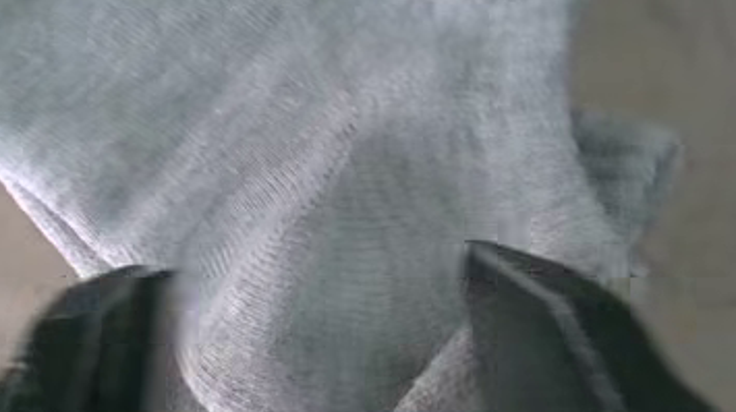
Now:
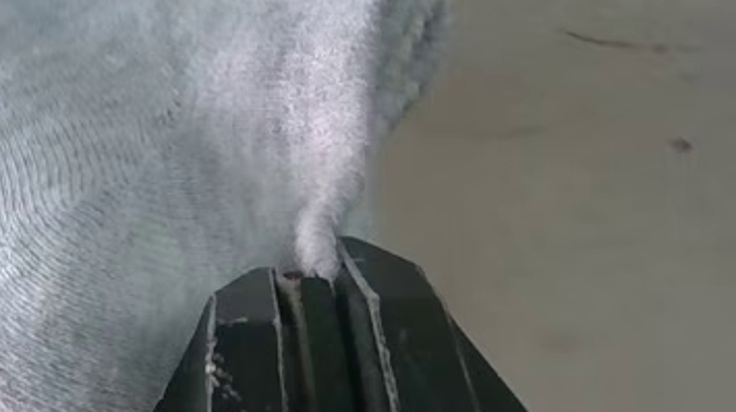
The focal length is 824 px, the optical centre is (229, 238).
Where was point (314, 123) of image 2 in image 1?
moved
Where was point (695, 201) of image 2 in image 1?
out of view
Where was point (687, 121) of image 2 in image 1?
out of view
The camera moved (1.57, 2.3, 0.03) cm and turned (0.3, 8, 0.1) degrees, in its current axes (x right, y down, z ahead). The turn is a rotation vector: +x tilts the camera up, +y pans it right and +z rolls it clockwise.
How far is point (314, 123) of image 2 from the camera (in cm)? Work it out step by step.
Same point in image 1: it moved, so can't triangulate
Depth by eye ≈ 11.1 cm
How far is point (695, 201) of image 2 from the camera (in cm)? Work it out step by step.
Same point in image 1: out of view, so can't triangulate
Depth by eye ≈ 10.7 cm
